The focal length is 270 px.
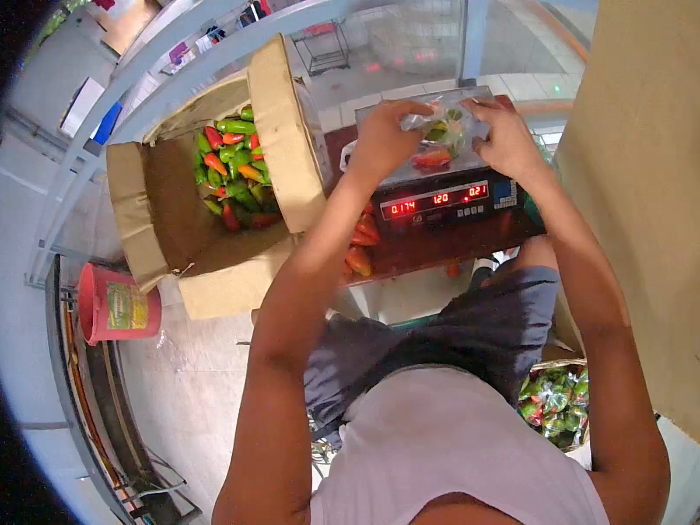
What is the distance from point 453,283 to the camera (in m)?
0.940

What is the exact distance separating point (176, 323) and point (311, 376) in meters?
1.344

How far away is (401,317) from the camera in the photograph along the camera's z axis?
0.976m

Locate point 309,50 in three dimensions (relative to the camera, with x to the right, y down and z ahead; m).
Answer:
(-0.720, -2.984, 2.949)

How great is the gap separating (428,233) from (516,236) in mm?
230

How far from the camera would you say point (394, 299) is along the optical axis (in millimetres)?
1019

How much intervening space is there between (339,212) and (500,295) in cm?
38.8

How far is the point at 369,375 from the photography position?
18.93 inches

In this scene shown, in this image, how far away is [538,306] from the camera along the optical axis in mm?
402

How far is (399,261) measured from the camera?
63.2cm

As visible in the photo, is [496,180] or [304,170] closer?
[304,170]

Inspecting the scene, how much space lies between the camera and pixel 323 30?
2.642 meters

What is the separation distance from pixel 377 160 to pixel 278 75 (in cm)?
19.6

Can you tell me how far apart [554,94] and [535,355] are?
134.3cm

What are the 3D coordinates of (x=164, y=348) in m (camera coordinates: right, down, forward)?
(-1.271, 0.581, 1.430)

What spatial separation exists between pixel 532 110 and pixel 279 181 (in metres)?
1.225

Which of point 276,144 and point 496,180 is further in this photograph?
point 496,180

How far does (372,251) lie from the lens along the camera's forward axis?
2.060 ft

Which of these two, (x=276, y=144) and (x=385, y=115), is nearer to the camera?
(x=385, y=115)

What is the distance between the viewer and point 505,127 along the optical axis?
0.269m

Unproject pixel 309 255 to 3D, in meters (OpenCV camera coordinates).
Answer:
(-0.044, -0.008, 0.287)

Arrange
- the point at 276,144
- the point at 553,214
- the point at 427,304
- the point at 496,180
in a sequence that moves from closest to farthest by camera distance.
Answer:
the point at 553,214
the point at 276,144
the point at 496,180
the point at 427,304

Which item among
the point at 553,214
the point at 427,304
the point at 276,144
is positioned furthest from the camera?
the point at 427,304
